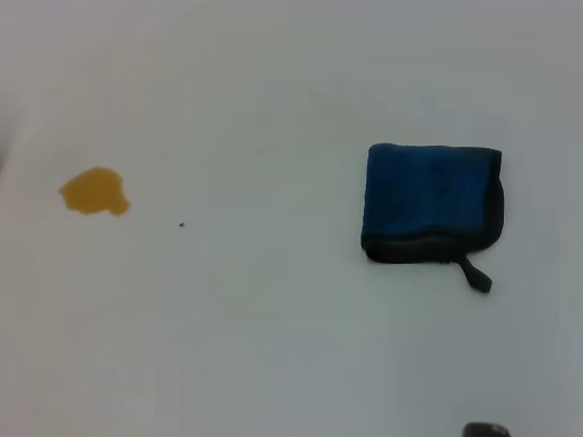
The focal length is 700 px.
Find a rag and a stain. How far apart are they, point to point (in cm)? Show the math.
Rag: pixel (432, 205), depth ≈ 56.5 cm
Stain: pixel (95, 192), depth ≈ 61.6 cm
Difference in the image plane ≈ 29.0 cm
Depth difference = 61.6 - 56.5 = 5.1 cm
Distance = sqrt(difference in the image plane^2 + depth difference^2) = sqrt(29.0^2 + 5.1^2) = 29.4 cm
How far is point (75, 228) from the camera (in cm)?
59.6
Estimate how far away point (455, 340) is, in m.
0.52
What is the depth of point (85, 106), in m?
0.67
